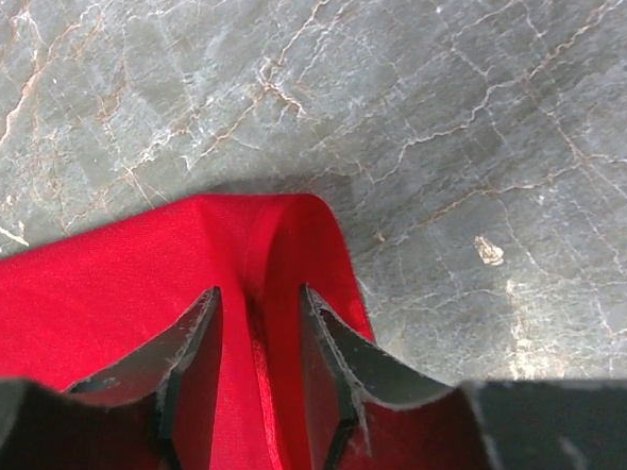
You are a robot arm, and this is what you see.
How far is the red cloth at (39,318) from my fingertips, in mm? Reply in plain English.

Measured at the fingertips, my distance to the red cloth at (39,318) is 133 millimeters.

